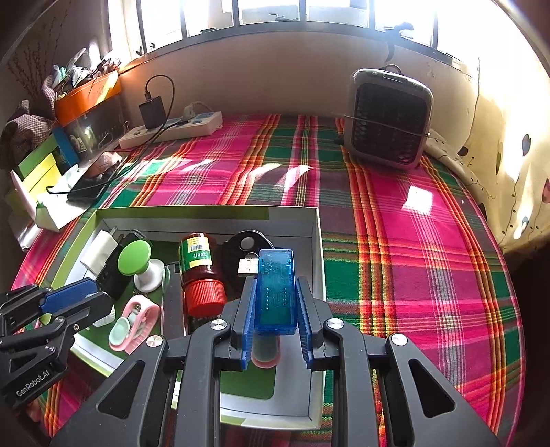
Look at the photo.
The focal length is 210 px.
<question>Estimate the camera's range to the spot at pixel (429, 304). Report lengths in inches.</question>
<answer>About 5.2 inches from the camera.</answer>
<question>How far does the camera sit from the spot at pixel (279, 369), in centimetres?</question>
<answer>Its depth is about 11.4 centimetres.</answer>
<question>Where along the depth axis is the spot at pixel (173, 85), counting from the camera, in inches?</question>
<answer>15.4 inches from the camera.</answer>
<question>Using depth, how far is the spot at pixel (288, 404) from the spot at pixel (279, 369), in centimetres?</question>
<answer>~2.5 centimetres</answer>
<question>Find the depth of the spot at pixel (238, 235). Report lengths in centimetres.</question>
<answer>Estimated at 15.6 centimetres.</answer>
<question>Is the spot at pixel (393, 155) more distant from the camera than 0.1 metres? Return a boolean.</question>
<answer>true</answer>
